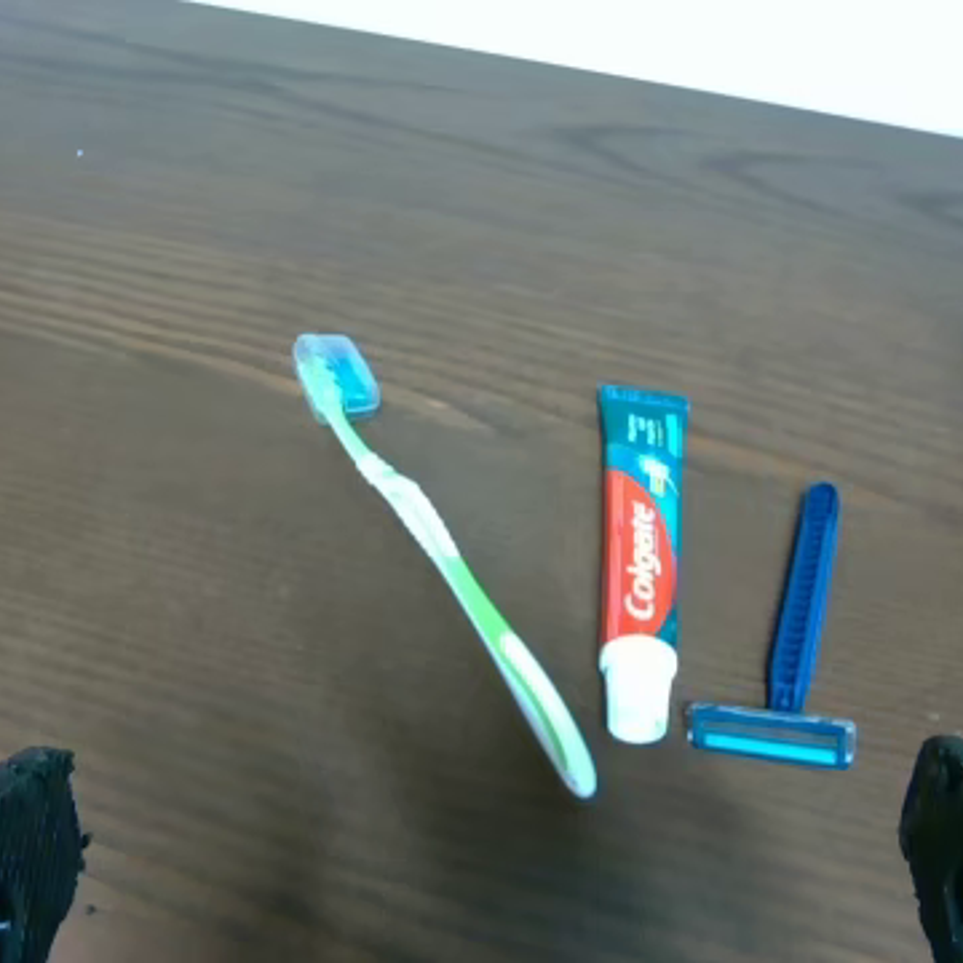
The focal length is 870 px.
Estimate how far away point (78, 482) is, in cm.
28.7
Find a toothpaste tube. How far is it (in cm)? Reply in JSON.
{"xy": [643, 415], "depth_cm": 31.8}
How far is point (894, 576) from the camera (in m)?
0.29
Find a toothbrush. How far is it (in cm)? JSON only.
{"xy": [341, 386], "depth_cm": 31.7}
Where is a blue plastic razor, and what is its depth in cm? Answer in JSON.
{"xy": [774, 734], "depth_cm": 24.2}
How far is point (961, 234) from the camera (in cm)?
46.2
